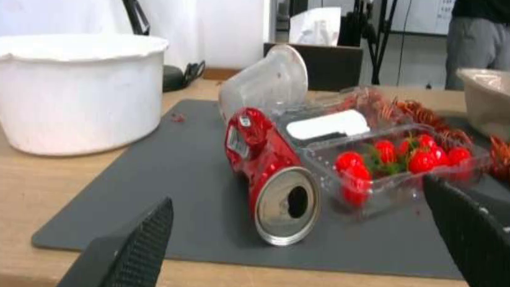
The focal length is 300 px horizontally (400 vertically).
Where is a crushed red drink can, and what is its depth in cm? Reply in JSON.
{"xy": [284, 196], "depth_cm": 23.2}
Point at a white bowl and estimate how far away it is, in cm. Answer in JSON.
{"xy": [501, 103], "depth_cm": 44.8}
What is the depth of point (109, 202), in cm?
28.2
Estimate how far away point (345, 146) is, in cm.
35.6
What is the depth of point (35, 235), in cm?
23.8
